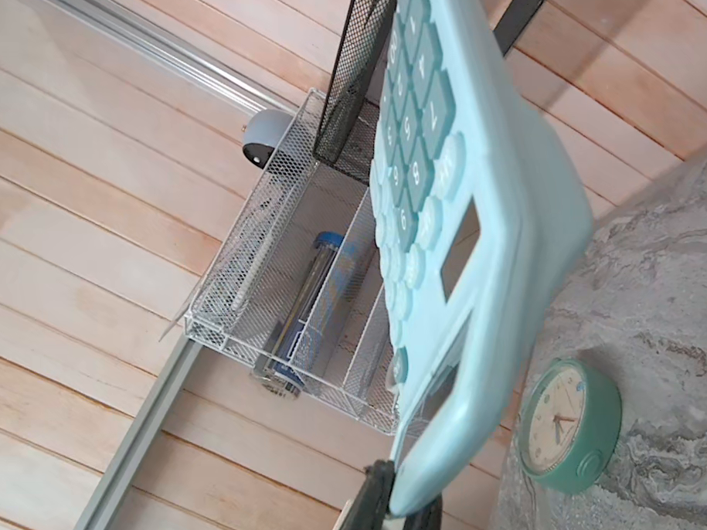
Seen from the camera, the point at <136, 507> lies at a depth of 0.672 m.
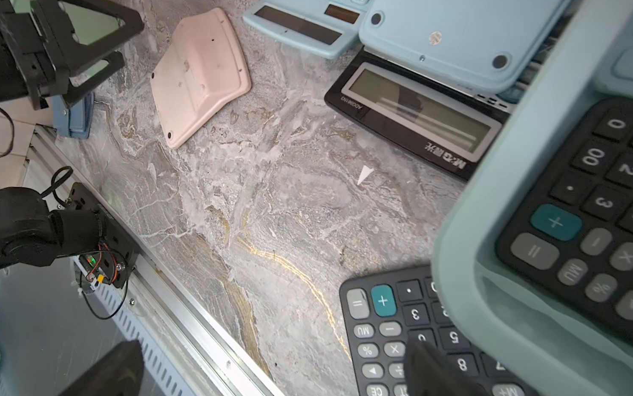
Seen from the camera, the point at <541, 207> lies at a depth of 0.211 m.
